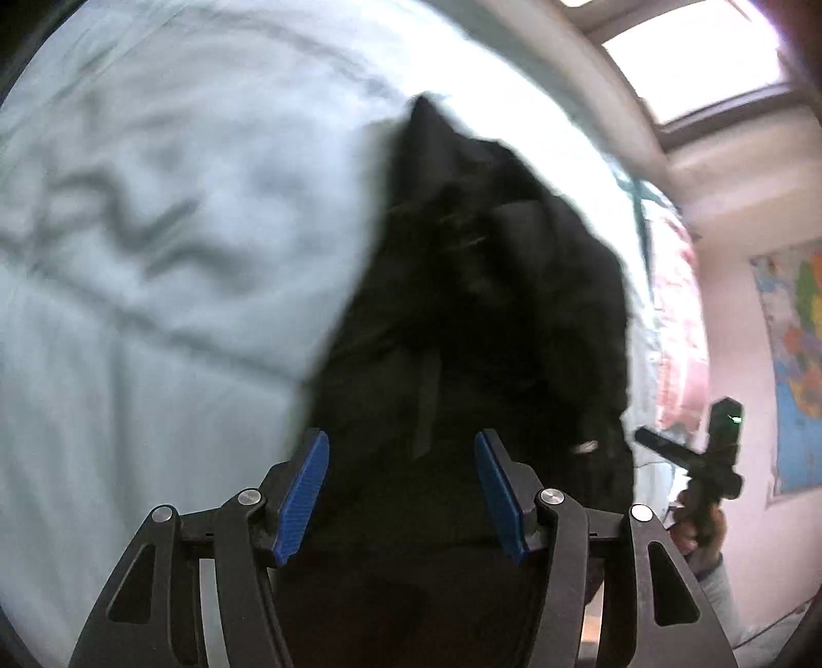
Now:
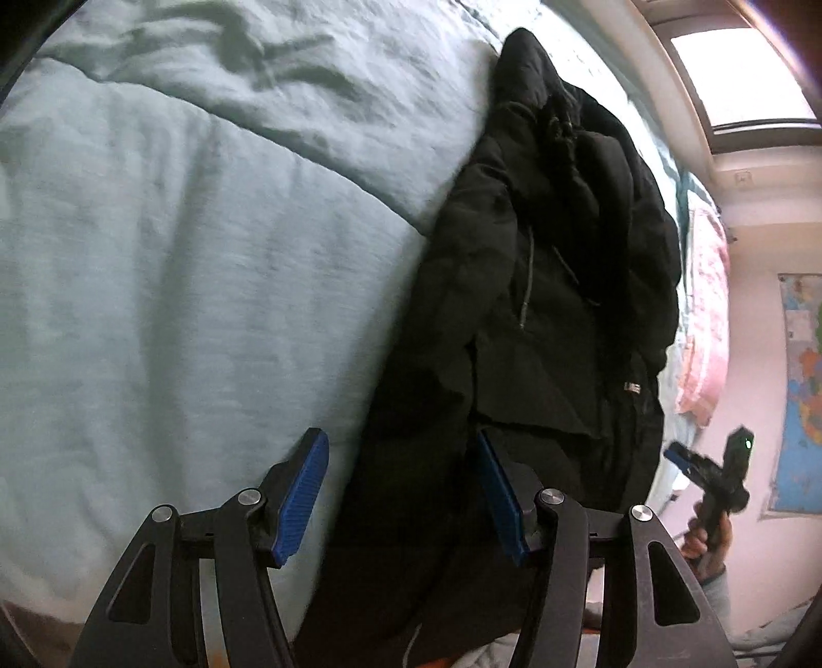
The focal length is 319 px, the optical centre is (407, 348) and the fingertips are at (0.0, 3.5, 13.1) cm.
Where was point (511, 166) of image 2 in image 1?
[399, 295]
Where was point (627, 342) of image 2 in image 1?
[574, 405]
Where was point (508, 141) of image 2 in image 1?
[394, 265]
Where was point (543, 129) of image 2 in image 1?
[436, 232]
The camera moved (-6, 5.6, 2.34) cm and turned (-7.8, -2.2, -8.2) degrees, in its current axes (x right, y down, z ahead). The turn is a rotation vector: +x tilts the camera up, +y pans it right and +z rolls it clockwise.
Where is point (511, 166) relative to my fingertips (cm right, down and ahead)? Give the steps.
In image 1: (399, 295)
Lens distortion: too large to triangulate
Depth ≈ 18.6 cm
Right of the camera ≈ 7.2 cm
Down from the camera ≈ -12.6 cm
Offset = (right, down, depth) − fingertips = (7.2, -12.6, 18.6) − (0.0, 3.5, 13.1) = (7.2, -16.1, 5.5) cm
Between the fingers? no
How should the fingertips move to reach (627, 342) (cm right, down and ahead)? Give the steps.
In image 1: (574, 405)
Lens distortion: too large to triangulate
Depth ≈ 26.2 cm
Right of the camera ≈ 21.9 cm
Down from the camera ≈ -0.6 cm
Offset = (right, down, depth) − fingertips = (21.9, -0.6, 26.2) − (0.0, 3.5, 13.1) = (21.9, -4.1, 13.1) cm
Between the fingers? no
